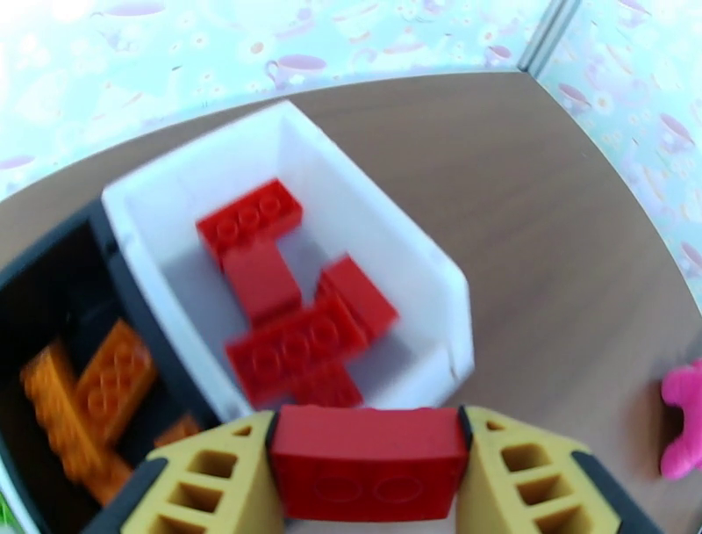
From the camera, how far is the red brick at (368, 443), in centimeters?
about 7.1 centimeters
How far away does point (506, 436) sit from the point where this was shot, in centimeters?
about 7.0 centimeters
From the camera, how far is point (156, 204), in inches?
about 6.7 inches
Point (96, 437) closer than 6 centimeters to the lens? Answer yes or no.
no
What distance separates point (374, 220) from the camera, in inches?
about 7.1 inches
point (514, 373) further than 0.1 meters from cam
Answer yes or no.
yes
